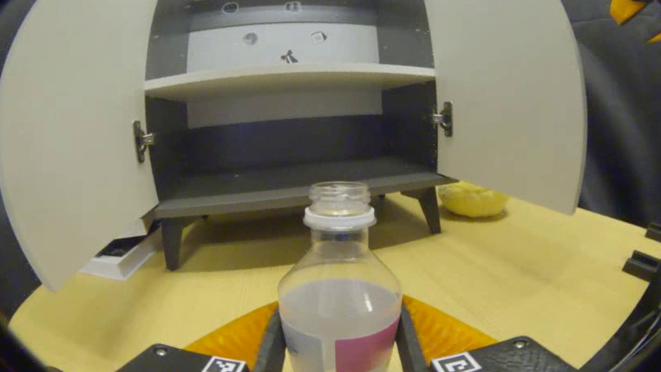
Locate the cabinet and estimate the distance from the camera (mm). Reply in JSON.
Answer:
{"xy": [290, 110], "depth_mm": 578}

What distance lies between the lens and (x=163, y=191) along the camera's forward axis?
36.5cm

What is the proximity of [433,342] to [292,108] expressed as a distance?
1.902 feet

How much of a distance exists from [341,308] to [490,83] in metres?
0.35

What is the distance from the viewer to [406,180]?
396 millimetres

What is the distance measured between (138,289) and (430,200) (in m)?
0.52

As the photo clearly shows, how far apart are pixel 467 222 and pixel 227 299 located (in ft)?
1.52

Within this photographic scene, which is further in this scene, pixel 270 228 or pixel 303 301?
pixel 270 228

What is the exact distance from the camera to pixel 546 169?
0.721 feet

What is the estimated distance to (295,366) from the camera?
0.12 metres

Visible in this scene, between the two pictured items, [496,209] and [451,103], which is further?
[496,209]

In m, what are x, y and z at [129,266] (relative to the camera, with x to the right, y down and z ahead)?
(-0.341, 0.163, 0.328)

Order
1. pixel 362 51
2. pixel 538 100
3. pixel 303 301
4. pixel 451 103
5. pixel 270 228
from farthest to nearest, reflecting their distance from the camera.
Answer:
pixel 362 51 > pixel 270 228 > pixel 451 103 > pixel 538 100 > pixel 303 301

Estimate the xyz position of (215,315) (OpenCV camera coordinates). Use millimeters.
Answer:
(-144, 188, 270)

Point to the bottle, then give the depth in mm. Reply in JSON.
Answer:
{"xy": [340, 315], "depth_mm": 97}

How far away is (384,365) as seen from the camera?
11.4 centimetres

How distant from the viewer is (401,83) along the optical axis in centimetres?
46.4

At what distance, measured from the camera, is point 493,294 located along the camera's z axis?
271 millimetres

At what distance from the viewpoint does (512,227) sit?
1.422 ft
